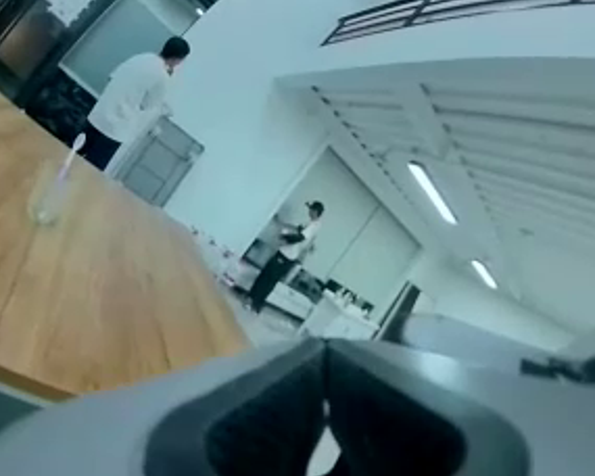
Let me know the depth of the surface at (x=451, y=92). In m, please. ~1.83 metres.
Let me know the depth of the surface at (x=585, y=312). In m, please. ~3.10 metres.
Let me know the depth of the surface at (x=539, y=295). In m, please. ~3.73 metres.
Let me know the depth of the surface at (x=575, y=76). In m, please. ~0.89 metres.
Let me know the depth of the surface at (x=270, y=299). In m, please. ~4.07 metres.
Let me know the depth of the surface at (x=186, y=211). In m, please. ~3.07 metres.
